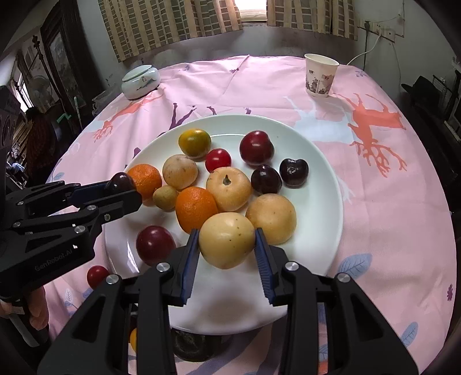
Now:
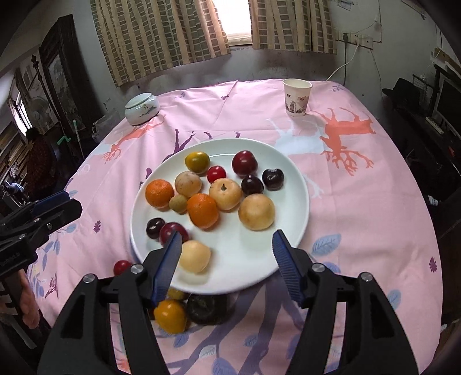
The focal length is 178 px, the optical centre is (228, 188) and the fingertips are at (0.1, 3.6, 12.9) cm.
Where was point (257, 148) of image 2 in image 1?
[274, 129]
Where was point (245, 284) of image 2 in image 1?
[245, 327]
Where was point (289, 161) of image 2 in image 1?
[316, 150]
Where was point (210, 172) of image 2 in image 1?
[210, 157]
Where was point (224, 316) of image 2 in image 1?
[215, 354]
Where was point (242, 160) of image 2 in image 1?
[253, 143]
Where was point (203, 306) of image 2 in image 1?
[189, 341]
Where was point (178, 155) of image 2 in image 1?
[172, 133]
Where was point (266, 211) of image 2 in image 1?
[286, 220]
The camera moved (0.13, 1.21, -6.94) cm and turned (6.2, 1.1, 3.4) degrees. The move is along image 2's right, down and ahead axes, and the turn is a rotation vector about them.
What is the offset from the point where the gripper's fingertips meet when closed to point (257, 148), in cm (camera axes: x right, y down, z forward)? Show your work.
Match in image 1: (274, 129)
Lens distortion: small
Without the rotation = (274, 129) rotated by (-6.2, -1.1, -3.4) degrees = (266, 148)
Disparity in x = 266 - 257 = 9 px, too small to triangulate
Estimated depth ≈ 29.0 cm
Right of the camera ≈ 4.9 cm
Down from the camera ≈ -6.7 cm
From the fingertips = (right, down, depth) - fingertips = (4.9, -6.7, 29.0) - (0.1, 3.6, 12.9) = (4.8, -10.3, 16.1) cm
Is that point where the fingertips would close? no
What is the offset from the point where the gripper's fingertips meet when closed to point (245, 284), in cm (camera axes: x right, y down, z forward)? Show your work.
Match in image 1: (245, 327)
Lens distortion: too large to triangulate
Estimated depth ≈ 15.5 cm
Right of the camera ≈ 1.7 cm
Down from the camera ≈ 9.4 cm
From the fingertips = (right, down, depth) - fingertips = (1.7, 9.4, 15.5) - (0.1, 3.6, 12.9) = (1.6, 5.8, 2.6) cm
Is that point where the fingertips would close? no
